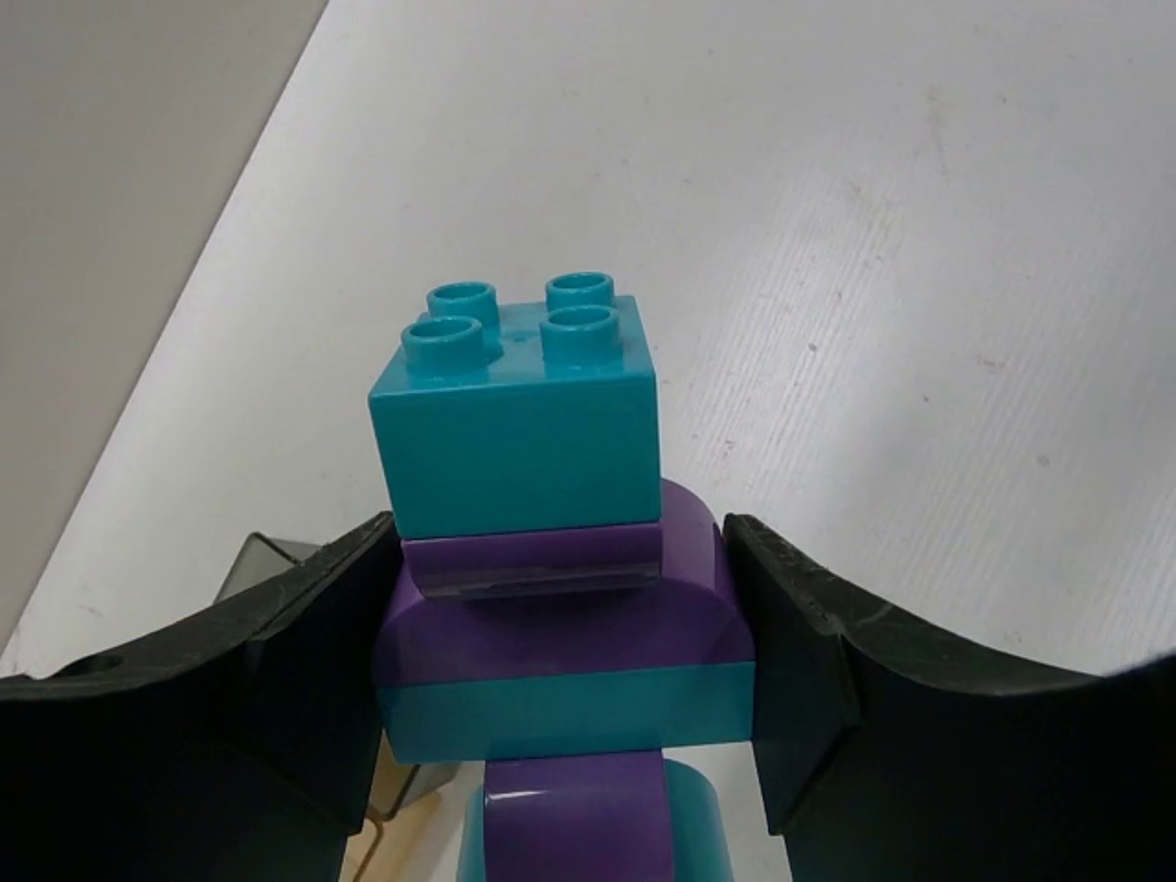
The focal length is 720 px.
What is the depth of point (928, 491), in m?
0.358
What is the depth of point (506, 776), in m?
0.117
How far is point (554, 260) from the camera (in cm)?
45.1
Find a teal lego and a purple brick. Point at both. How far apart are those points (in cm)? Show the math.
Teal lego: pixel (517, 412), depth ≈ 9.0 cm
Purple brick: pixel (570, 818), depth ≈ 11.5 cm
Gap across the image ≈ 6.4 cm
Depth gap = 11.5 - 9.0 = 2.5 cm
Straight-line distance = sqrt(gap across the image^2 + depth gap^2) = sqrt(6.4^2 + 2.5^2) = 6.9 cm
